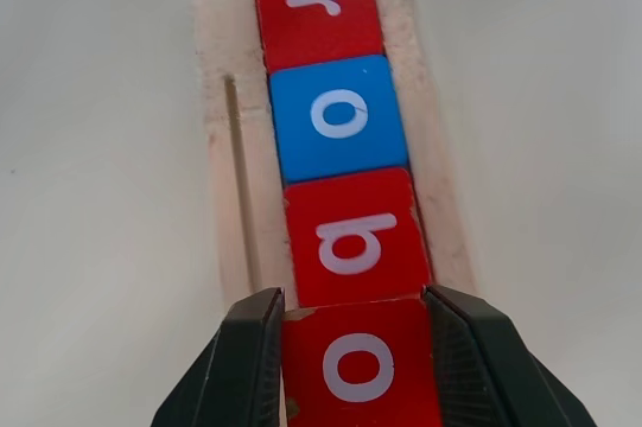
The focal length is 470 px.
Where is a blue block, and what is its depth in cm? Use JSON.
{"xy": [355, 133], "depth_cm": 11.7}
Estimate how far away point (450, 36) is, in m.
0.13
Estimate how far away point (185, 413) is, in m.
0.06
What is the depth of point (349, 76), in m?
0.12
